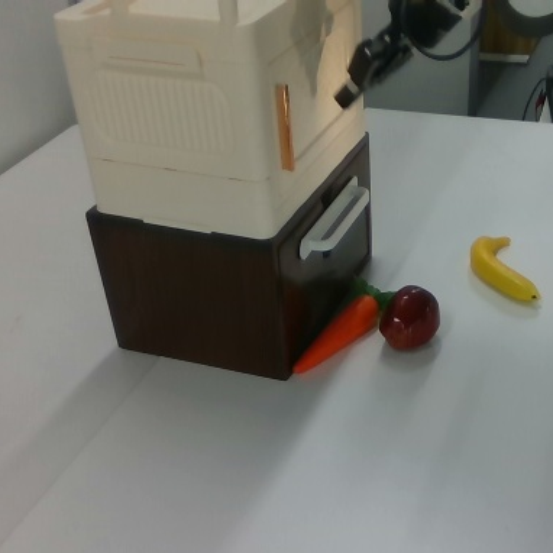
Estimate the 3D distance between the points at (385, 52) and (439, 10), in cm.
7.6
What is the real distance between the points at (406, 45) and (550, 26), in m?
0.23
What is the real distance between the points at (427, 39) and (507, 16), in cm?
14.8
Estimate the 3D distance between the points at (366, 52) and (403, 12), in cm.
6.0
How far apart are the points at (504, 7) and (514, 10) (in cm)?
1.4
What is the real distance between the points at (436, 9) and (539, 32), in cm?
15.5
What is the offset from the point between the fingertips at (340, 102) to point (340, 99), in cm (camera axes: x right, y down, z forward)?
0.0, 0.0, -1.5
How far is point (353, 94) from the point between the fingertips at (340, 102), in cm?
2.4
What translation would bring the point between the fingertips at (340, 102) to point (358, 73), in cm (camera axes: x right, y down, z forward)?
2.2, -2.0, -5.3
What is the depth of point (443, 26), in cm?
99.8
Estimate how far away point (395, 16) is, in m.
1.00
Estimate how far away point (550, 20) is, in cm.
85.8
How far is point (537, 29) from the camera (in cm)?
87.0
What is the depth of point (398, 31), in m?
1.00
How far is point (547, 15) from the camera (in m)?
0.85
